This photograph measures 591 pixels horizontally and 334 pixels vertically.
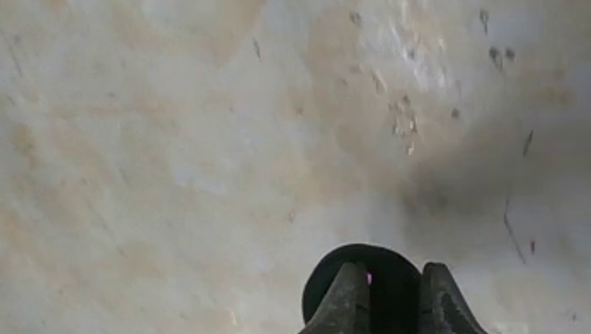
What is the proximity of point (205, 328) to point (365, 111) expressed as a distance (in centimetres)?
10.9

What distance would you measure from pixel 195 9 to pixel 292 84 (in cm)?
2.7

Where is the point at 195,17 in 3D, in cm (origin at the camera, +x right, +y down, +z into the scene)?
(-2.1, -3.3, 16.8)

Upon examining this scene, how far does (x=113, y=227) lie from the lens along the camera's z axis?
0.764ft

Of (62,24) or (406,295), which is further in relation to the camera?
(62,24)

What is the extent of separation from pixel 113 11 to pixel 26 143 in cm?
7.2

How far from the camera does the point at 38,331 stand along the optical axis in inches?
11.95

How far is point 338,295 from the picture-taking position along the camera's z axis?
120 millimetres

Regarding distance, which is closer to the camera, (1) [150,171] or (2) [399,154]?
(2) [399,154]

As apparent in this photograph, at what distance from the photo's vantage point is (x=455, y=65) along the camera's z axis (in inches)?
5.29

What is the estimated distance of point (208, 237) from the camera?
208 mm

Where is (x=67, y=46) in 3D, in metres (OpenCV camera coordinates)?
(-0.057, -0.031, 0.200)

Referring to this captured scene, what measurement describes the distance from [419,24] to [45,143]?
13.6 cm

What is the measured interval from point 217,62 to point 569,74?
0.08 metres

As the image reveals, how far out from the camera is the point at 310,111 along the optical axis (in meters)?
0.16

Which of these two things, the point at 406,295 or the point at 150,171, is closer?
the point at 406,295

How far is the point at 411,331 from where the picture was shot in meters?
0.14

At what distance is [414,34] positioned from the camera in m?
0.14

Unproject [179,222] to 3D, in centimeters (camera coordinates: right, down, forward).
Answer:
(-3.1, 1.5, 21.1)

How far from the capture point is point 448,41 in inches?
5.23
